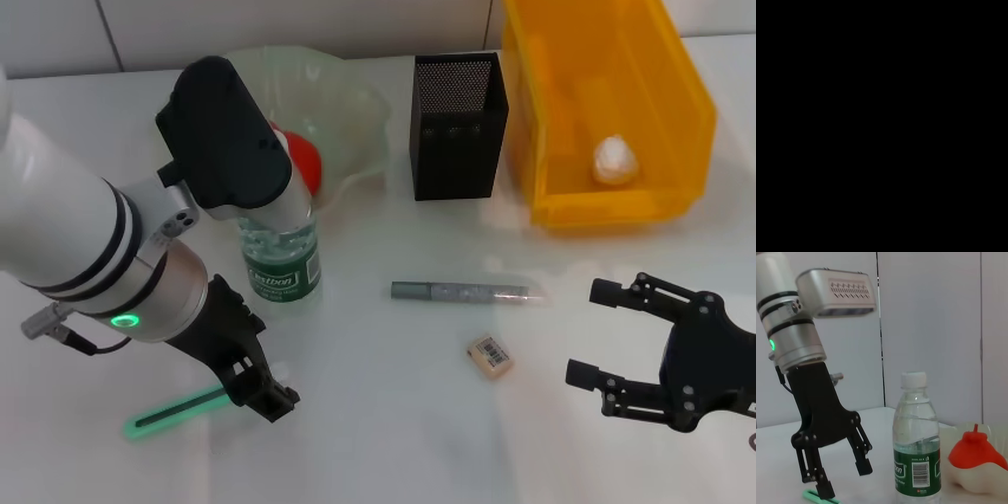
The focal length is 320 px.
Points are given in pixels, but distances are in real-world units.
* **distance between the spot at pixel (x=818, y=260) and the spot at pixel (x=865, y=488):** 661 mm
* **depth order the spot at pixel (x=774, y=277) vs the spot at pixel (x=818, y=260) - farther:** The spot at pixel (x=818, y=260)
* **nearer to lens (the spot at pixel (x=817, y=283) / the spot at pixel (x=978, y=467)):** The spot at pixel (x=817, y=283)
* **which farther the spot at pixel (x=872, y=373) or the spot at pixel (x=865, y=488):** The spot at pixel (x=872, y=373)
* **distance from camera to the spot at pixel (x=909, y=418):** 389 mm
